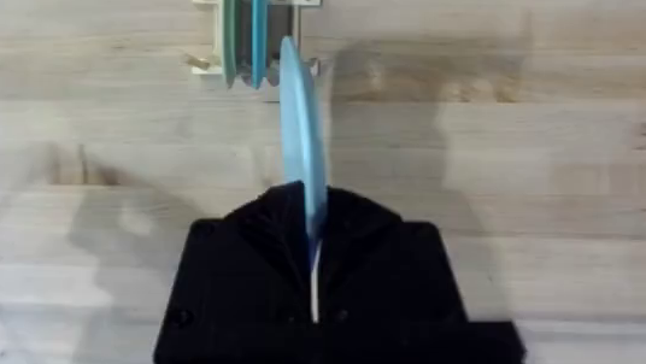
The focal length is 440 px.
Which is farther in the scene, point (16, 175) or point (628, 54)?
point (16, 175)

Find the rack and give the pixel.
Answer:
(250, 27)

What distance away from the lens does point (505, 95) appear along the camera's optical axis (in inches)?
17.16

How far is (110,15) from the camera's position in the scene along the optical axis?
17.39 inches

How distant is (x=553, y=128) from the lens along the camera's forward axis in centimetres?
43.9

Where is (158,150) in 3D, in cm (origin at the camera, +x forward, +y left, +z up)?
(46.1, 17.4, 3.4)

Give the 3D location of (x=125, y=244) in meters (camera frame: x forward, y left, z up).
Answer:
(0.479, 0.216, -0.068)

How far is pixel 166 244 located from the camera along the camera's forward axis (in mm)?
477

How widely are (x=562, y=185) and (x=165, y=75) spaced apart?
417mm

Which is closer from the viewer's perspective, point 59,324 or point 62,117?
point 62,117

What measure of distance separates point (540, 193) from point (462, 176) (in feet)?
0.259

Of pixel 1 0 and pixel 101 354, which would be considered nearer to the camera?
pixel 1 0

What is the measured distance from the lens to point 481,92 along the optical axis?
1.431 ft

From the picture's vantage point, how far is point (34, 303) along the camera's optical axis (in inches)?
19.50

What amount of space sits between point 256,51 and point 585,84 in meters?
0.320

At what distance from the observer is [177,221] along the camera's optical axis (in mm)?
472

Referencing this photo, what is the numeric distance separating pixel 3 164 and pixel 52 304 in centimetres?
16.5

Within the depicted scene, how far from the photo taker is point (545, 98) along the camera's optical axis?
434 mm
